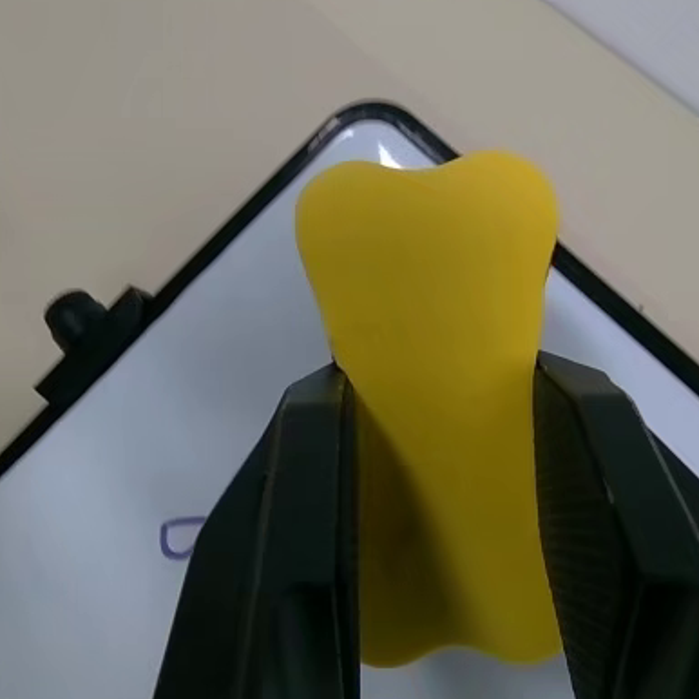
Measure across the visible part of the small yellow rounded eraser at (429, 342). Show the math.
Physical span ≈ 6.3 cm
Opposite edges: (423, 169), (441, 649)
Span in pixels = √((441 − 423)² + (649 − 169)²) = 480 px
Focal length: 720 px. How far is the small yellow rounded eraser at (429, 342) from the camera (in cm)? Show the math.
Depth = focal length × physical span / span in pixels = 720 × 6.3 / 480 = 9.4 cm
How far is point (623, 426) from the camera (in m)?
0.07
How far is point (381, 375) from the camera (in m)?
0.09
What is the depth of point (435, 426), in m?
0.09
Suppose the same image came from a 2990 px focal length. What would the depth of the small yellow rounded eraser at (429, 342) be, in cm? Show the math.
Depth = focal length × physical span / span in pixels = 2990 × 6.3 / 480 = 39.2 cm
